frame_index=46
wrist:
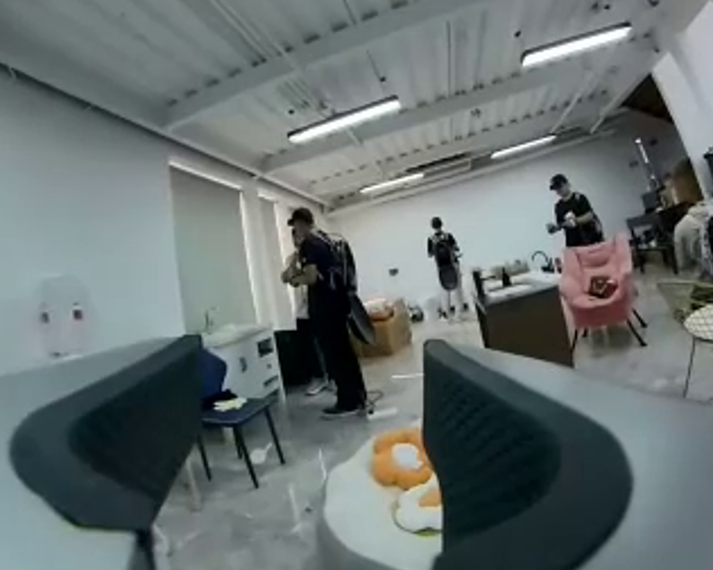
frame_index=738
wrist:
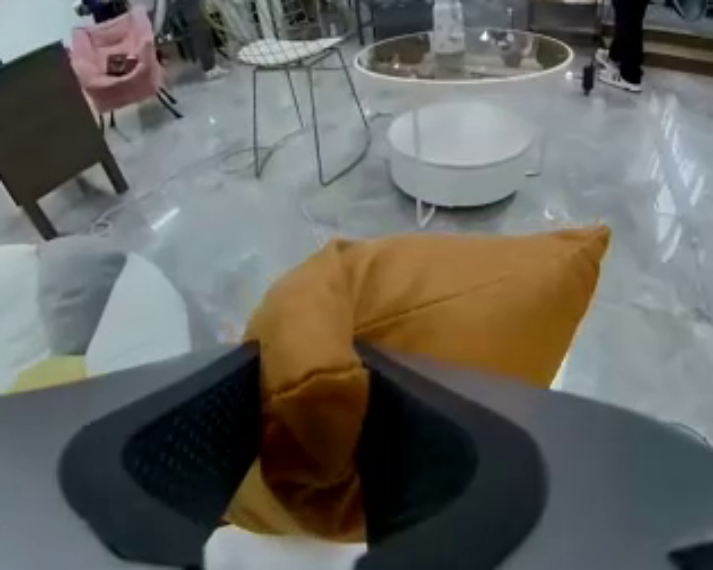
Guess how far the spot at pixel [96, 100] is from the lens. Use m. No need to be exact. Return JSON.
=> {"estimate_m": 1.6}
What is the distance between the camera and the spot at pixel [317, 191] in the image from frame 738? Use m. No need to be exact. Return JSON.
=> {"estimate_m": 1.2}
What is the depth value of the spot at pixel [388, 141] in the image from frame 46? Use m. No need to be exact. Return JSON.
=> {"estimate_m": 4.3}
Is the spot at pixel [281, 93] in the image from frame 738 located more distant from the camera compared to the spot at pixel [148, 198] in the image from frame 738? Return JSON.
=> {"estimate": true}
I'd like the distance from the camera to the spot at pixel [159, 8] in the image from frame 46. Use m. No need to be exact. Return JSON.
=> {"estimate_m": 1.4}
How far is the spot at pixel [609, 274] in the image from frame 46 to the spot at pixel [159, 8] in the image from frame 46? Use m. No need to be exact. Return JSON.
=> {"estimate_m": 4.1}
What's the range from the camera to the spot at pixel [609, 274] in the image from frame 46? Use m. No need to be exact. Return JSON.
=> {"estimate_m": 2.8}
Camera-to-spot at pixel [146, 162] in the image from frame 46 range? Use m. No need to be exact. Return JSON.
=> {"estimate_m": 2.6}
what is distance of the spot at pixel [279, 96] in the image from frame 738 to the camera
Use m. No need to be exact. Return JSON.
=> {"estimate_m": 2.0}
